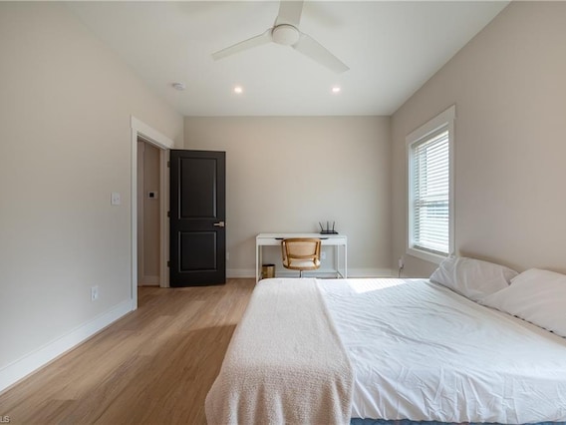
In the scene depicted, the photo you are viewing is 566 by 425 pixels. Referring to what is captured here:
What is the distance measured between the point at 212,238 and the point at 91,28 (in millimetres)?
2557

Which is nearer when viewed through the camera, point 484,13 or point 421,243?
point 484,13

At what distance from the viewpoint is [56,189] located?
1.83 m

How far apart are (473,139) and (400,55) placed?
1.07 m

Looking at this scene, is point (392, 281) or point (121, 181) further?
point (121, 181)

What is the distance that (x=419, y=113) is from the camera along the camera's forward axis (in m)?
3.13

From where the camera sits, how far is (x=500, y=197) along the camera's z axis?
6.23ft

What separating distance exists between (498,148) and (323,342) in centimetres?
201

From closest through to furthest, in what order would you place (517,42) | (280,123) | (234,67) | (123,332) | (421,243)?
(517,42) < (123,332) < (234,67) < (421,243) < (280,123)

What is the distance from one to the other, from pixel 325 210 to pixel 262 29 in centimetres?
258

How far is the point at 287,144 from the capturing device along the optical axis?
4.04 m

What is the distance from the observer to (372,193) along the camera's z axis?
402 cm

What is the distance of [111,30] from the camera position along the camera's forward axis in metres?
2.14

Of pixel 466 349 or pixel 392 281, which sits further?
pixel 392 281

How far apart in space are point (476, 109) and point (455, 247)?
1.26 meters

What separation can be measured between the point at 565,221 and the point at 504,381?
120 cm

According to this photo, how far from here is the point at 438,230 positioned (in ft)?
9.24

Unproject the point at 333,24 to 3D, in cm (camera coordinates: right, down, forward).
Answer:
(41, -153, 204)

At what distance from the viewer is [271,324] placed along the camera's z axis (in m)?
1.21

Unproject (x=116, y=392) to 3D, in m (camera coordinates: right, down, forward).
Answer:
(-0.97, 1.05, 1.47)

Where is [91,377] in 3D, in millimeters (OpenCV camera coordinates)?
(-1222, 1051, 1614)

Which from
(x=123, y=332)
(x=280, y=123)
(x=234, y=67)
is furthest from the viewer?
(x=280, y=123)

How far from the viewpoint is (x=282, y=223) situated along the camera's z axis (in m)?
4.06
